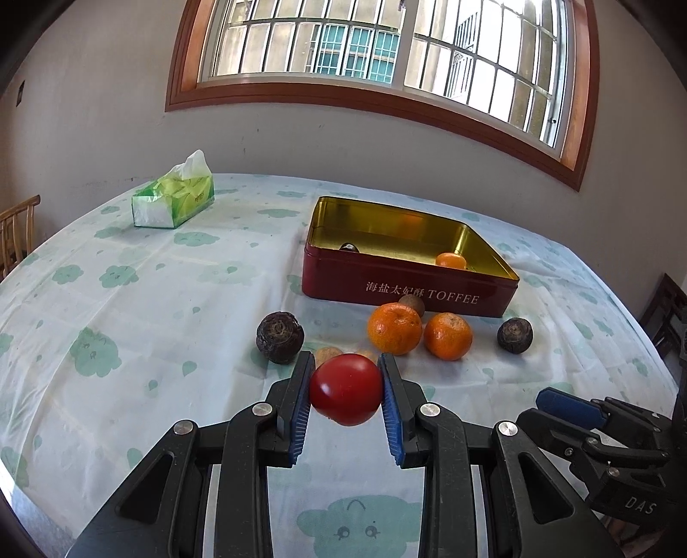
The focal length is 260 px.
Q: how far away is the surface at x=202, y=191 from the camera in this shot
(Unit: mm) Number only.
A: 371
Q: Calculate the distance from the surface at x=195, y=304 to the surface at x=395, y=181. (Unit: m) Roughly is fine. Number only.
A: 0.70
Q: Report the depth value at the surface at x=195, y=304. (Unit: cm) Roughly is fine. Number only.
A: 21
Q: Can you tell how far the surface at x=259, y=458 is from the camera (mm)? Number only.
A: 60
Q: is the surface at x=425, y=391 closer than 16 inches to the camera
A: Yes
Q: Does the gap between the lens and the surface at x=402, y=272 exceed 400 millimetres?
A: No
